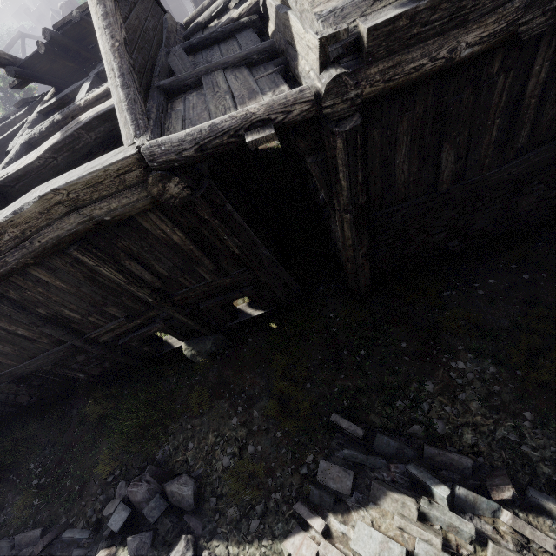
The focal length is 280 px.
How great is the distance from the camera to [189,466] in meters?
6.12

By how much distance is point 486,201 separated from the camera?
568cm

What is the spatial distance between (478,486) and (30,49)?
111m

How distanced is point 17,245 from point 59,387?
6.26 m

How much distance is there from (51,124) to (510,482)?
12.0m

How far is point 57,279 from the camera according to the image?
17.4 feet

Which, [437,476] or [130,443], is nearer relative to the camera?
[437,476]

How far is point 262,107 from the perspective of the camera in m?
3.71

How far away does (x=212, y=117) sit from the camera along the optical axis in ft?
13.7

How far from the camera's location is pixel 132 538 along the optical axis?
524 cm

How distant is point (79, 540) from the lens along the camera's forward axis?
6016 millimetres

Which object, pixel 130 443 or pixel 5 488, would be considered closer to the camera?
pixel 130 443

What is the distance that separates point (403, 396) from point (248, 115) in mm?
5738

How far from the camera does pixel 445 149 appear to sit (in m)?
4.56

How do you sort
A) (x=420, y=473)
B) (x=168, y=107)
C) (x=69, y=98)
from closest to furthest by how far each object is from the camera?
1. (x=420, y=473)
2. (x=168, y=107)
3. (x=69, y=98)

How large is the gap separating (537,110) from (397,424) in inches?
231

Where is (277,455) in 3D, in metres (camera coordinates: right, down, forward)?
(-0.01, 3.63, 5.68)

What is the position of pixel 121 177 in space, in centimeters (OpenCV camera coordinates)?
(-227, -146, 403)

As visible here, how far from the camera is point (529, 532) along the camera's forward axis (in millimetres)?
3857

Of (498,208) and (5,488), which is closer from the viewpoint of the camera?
(498,208)

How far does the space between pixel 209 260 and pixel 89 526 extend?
6.58 m

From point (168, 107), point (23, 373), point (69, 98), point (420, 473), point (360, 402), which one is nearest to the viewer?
point (420, 473)

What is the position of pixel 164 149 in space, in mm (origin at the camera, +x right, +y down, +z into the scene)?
(-1544, -1745, 3785)
